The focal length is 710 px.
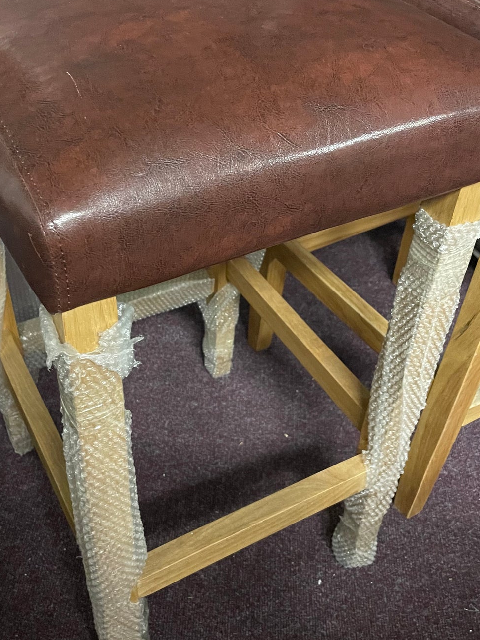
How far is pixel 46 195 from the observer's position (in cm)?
40

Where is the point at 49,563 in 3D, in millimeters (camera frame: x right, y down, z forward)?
(-234, 299, 858)

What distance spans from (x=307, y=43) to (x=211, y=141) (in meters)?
0.13

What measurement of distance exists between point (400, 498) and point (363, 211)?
1.74 feet

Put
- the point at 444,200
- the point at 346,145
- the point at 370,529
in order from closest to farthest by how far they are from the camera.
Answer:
the point at 346,145
the point at 444,200
the point at 370,529

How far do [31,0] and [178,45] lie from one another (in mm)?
141

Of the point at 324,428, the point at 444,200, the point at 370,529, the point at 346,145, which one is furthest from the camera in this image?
the point at 324,428

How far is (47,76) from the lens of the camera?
1.52 feet

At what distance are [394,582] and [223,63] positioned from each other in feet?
2.15

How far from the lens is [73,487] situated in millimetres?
598

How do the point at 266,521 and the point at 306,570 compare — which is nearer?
the point at 266,521

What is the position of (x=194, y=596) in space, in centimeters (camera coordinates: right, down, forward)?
(-5, 33, 84)

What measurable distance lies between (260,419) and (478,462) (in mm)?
311

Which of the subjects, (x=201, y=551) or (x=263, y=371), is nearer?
(x=201, y=551)

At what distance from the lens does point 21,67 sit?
0.47m

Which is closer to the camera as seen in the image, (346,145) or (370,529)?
(346,145)

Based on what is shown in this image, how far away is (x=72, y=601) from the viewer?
2.71ft

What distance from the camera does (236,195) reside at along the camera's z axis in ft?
1.49

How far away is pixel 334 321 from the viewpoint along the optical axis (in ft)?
3.90

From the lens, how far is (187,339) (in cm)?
115

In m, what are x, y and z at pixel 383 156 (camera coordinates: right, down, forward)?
(0.10, -0.11, 0.50)

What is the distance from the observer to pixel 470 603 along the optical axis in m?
0.86

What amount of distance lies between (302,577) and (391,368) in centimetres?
31
